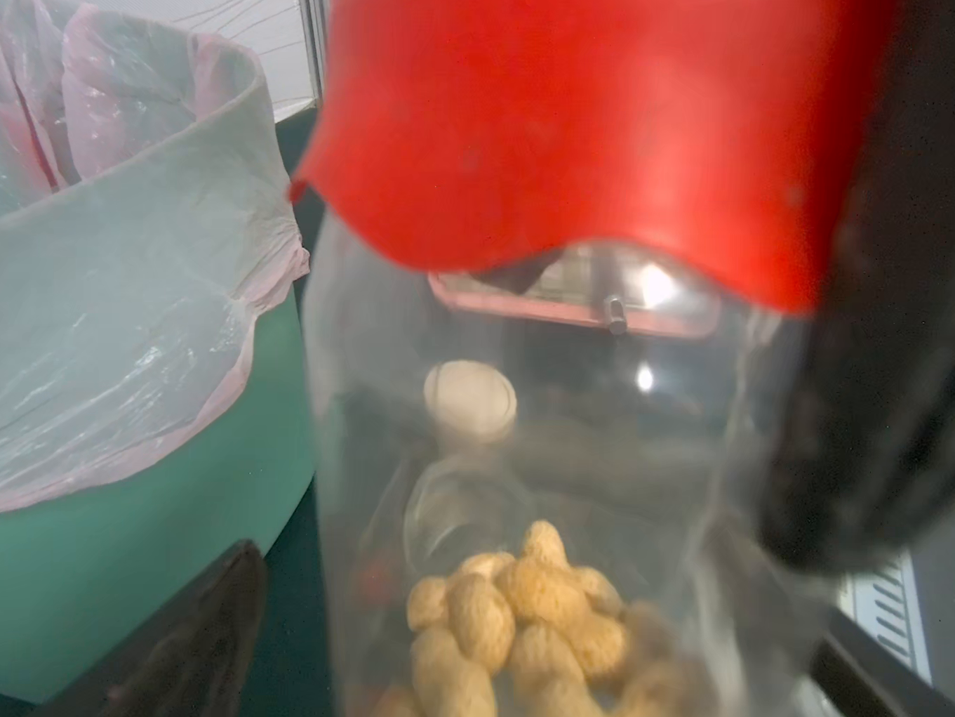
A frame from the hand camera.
What depth does the camera see the bin located at (46,555) at? Roughly is fine. 154 mm
Does the bin located at (46,555) sit on the left-hand side of the gripper in this picture? yes
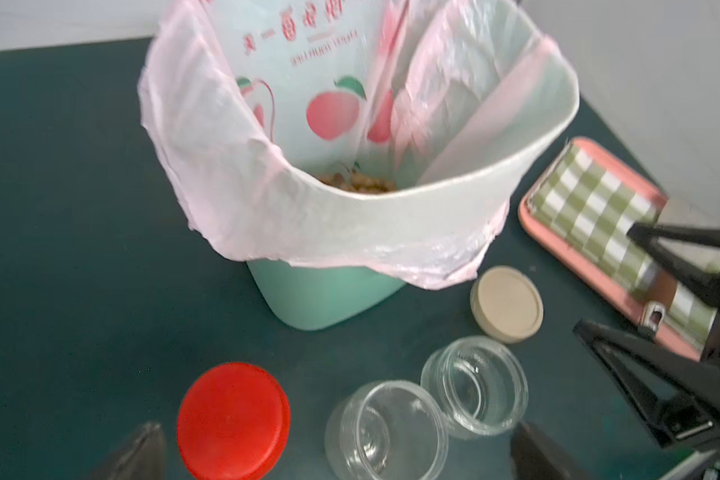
What depth does the camera see the red screw lid located at (232,425) at? Roughly is fine. 230 mm
Does the red screw lid located at (232,425) sit on the left-hand side of the gripper in this picture? yes
